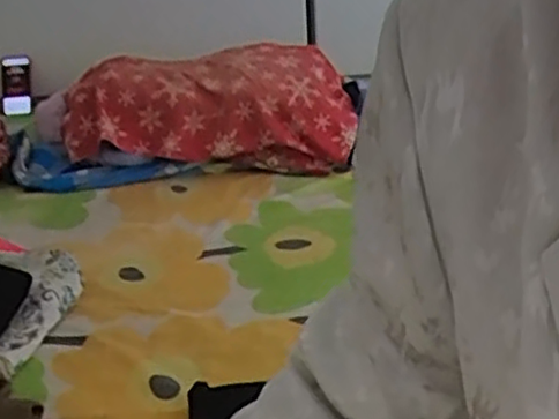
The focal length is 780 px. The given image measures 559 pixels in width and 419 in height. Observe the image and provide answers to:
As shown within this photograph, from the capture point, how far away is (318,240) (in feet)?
4.190

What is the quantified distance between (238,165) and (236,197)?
0.139 m

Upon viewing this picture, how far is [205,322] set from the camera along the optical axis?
1.071 metres

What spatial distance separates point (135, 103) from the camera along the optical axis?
5.183 ft

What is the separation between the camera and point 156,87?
1.649 m

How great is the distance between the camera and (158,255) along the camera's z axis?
1270mm

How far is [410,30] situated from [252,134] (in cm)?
127.6

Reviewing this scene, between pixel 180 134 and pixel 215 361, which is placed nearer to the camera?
pixel 215 361

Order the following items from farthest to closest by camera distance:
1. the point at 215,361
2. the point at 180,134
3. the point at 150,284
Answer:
the point at 180,134 > the point at 150,284 > the point at 215,361

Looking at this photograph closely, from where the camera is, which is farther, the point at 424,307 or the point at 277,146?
the point at 277,146

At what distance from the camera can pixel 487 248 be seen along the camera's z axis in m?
0.260

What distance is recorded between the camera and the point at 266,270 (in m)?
1.198

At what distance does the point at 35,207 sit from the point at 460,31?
132.2cm

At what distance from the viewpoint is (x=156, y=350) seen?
3.333ft

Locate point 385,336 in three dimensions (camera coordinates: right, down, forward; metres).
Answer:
(0.048, 0.057, 0.352)

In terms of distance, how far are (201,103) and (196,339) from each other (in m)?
0.660

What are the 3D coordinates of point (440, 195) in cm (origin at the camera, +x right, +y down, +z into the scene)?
(5.6, -0.5, 27.1)

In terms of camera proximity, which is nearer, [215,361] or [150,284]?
[215,361]

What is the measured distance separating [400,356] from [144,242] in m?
1.007

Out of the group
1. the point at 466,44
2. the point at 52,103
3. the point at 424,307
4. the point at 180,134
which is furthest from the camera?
the point at 52,103

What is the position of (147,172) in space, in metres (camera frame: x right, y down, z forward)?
(-0.270, -0.075, 1.579)

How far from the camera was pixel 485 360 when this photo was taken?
26.9 cm

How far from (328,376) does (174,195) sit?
44.94 inches
